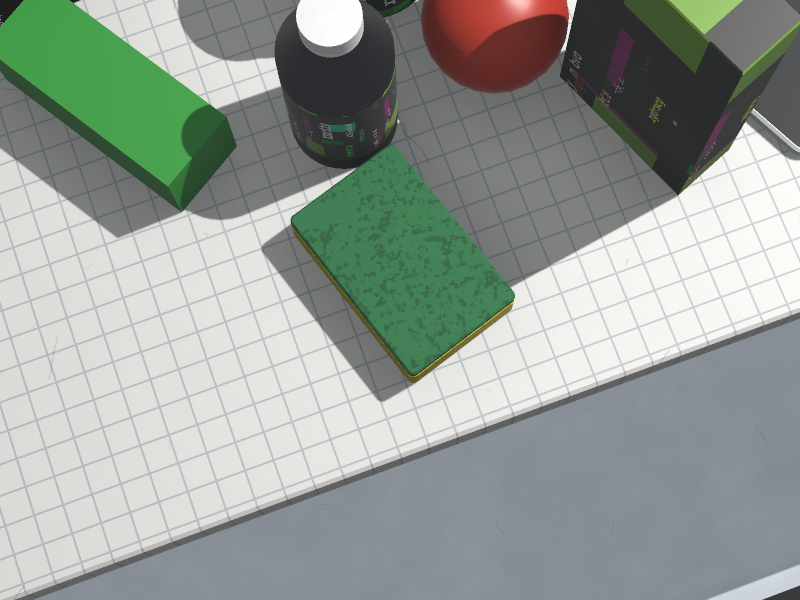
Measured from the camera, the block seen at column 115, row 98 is 79.5 cm away.
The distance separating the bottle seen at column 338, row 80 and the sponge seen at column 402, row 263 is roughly 10.9 cm.
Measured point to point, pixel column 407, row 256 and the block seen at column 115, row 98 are 16.8 cm apart.
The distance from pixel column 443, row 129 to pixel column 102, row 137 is 17.9 cm.
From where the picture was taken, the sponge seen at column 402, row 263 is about 79.4 cm away.
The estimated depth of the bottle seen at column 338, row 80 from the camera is 73.1 cm.
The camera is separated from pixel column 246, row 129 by 83.9 cm.
